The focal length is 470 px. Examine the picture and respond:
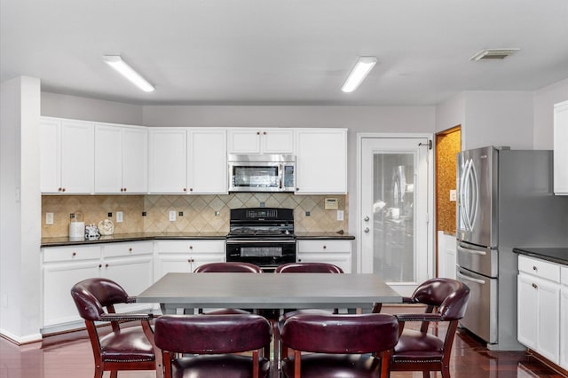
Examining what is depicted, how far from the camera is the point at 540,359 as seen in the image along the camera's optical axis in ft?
12.9

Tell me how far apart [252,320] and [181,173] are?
12.3 ft

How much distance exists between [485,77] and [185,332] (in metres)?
3.71

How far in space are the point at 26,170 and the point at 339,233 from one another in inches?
136

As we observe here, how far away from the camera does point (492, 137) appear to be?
16.1ft

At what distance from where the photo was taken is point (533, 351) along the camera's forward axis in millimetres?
4031

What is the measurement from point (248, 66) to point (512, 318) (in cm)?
322

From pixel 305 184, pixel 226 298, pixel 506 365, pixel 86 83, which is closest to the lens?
pixel 226 298

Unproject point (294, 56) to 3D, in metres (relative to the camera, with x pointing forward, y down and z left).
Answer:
(3.74, -1.06, -0.08)

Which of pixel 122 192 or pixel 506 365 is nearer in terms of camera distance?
pixel 506 365

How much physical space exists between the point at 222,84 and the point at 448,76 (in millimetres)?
2185

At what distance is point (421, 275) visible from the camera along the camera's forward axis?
5.86 metres

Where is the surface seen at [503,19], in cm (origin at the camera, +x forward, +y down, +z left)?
(293, -106, -137)

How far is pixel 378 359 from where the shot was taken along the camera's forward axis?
232 centimetres

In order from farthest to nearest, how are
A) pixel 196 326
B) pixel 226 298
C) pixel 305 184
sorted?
pixel 305 184 → pixel 226 298 → pixel 196 326

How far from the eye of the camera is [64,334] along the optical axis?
458 centimetres

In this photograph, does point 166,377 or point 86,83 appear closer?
point 166,377

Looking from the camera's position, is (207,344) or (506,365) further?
(506,365)

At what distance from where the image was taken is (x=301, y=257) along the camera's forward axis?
539 cm

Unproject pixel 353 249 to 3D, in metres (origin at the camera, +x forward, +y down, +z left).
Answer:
(5.82, 0.75, -0.86)

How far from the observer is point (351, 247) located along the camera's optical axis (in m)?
5.41

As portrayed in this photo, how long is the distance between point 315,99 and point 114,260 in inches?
113

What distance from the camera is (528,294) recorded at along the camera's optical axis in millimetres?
3918
